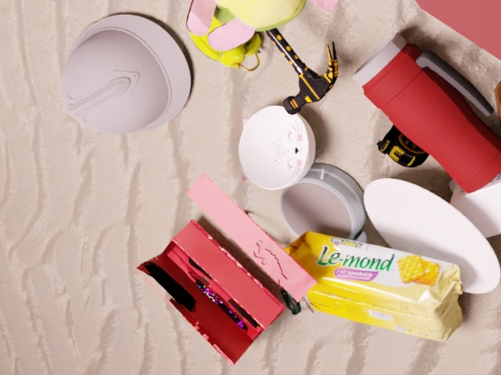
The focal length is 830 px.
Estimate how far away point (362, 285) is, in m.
1.112
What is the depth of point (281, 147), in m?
1.113
